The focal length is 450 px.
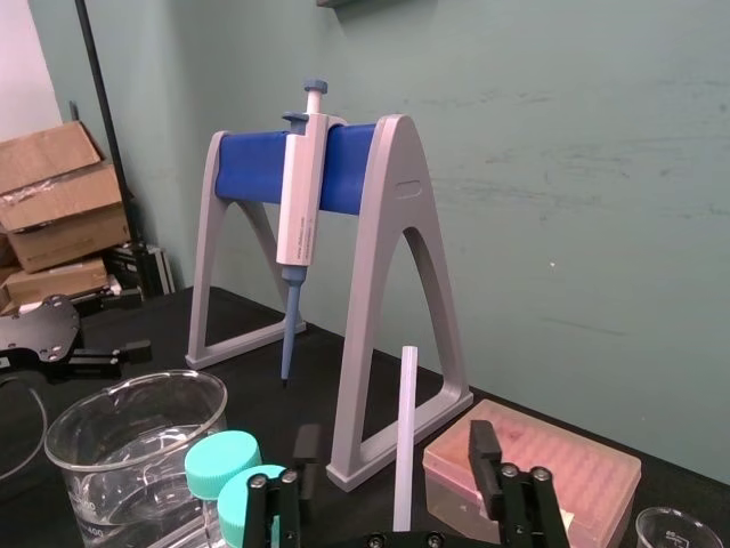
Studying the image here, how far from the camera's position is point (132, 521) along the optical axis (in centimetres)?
22.5

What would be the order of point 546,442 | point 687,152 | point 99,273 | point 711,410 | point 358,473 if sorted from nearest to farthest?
1. point 546,442
2. point 358,473
3. point 687,152
4. point 711,410
5. point 99,273

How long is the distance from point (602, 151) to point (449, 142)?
234mm

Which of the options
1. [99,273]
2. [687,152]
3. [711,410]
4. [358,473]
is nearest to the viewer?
[358,473]

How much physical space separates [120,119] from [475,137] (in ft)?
4.881

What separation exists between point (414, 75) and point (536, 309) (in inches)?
16.78

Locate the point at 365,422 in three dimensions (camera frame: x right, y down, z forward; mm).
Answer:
(-4, 136, 431)

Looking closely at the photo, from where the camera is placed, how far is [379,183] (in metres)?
0.310

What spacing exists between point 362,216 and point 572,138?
413 mm

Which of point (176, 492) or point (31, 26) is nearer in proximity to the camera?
point (176, 492)

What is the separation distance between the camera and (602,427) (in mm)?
682

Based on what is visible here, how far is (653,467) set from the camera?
34.8 cm

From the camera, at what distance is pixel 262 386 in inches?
19.62

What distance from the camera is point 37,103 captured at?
7.038 feet

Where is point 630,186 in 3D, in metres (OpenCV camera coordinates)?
(0.330, -0.120, 0.564)

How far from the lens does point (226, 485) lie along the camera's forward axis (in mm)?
191

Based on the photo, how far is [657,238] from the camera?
55.9 centimetres

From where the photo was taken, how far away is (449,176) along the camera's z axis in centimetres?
74.1

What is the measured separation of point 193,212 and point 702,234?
1.328 meters

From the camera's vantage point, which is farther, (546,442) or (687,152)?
(687,152)

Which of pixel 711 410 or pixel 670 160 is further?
pixel 711 410

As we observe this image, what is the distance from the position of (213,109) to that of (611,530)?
4.048ft

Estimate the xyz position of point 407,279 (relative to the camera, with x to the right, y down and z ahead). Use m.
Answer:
(0.072, -0.004, 0.853)
